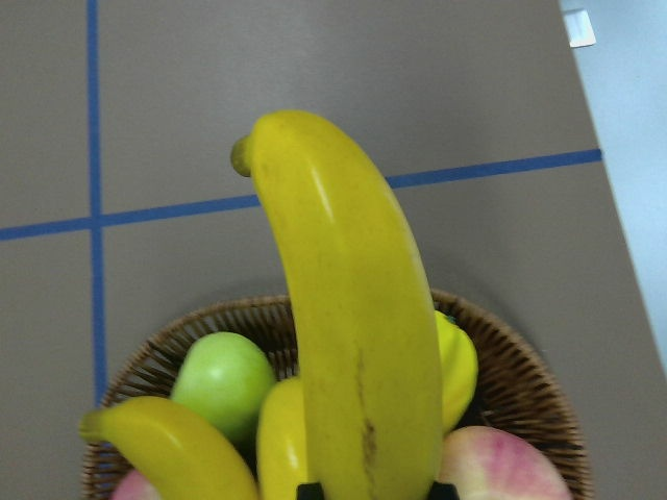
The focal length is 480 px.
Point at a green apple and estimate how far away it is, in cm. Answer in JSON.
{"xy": [225, 379], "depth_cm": 27.8}
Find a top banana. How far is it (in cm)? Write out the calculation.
Position in the image: (362, 304)
Edges: (295, 318), (428, 285)
Span in pixels = sqrt((428 - 295)^2 + (318 - 285)^2) = 137 px
Physical span ≈ 3.6 cm
Depth = focal length * physical span / span in pixels = 480 * 3.6 / 137 = 12.6 cm
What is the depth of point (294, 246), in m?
0.124
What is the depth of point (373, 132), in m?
0.387
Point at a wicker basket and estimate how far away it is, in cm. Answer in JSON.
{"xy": [519, 400], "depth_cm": 29.6}
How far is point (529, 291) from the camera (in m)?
0.350
